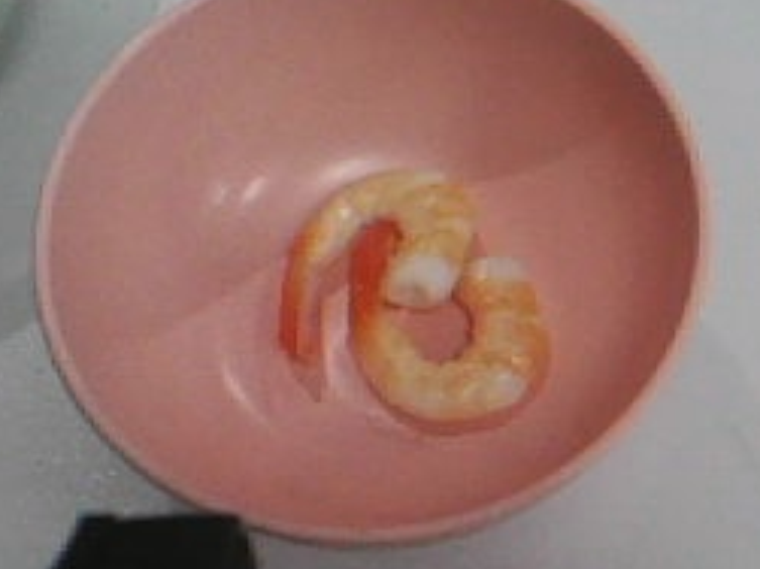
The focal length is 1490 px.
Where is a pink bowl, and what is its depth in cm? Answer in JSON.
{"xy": [325, 68], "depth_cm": 34.2}
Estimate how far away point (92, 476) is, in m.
0.33
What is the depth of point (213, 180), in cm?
34.0
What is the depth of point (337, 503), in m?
0.31
